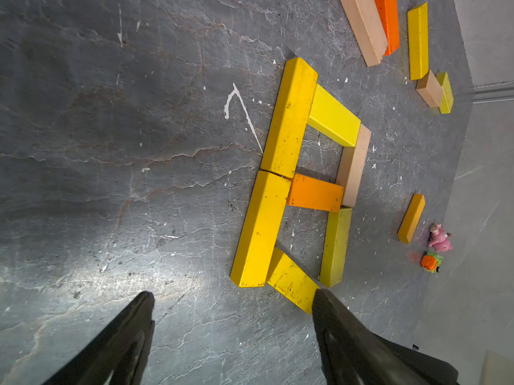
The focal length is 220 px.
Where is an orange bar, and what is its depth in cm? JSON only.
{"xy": [314, 196], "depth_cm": 21.3}
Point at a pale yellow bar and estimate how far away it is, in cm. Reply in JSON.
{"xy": [333, 120], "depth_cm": 21.3}
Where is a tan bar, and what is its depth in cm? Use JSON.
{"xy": [354, 166], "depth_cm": 24.8}
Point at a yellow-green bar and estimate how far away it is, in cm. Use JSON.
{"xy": [336, 246], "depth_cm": 24.9}
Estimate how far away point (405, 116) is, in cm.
34.7
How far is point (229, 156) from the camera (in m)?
0.167
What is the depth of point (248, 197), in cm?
18.4
